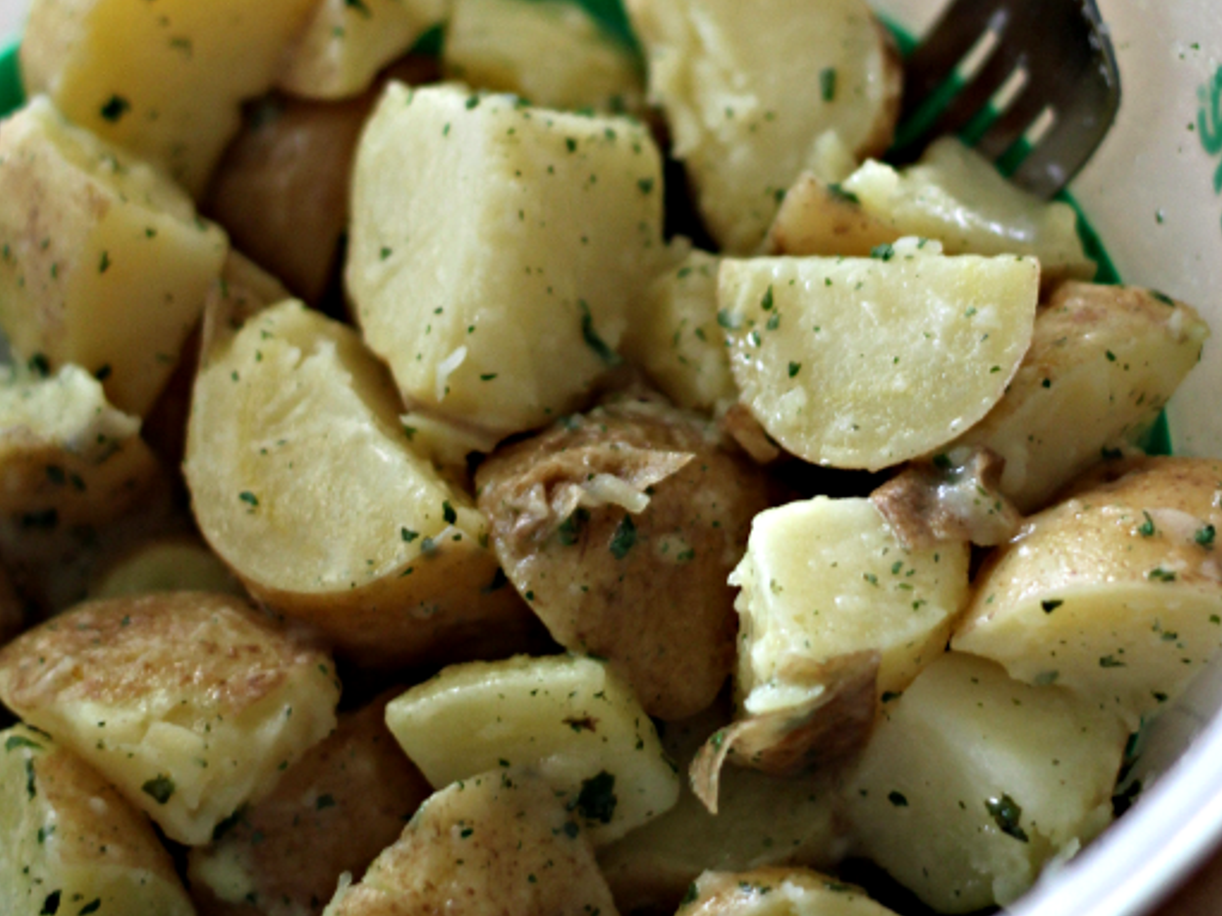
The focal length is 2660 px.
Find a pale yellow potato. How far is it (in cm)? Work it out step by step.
Position in the image: (333, 491)
Endpoints: (209, 319), (443, 639)
Size in the image = sqrt((443 - 209)^2 + (639 - 319)^2) = 396 px
True size: about 4.4 cm
Distance = focal length * true size / size in the image = 2660 * 4.4 / 396 = 29.6 cm
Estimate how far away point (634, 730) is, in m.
0.286
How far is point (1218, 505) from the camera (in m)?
0.276
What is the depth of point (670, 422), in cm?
30.4
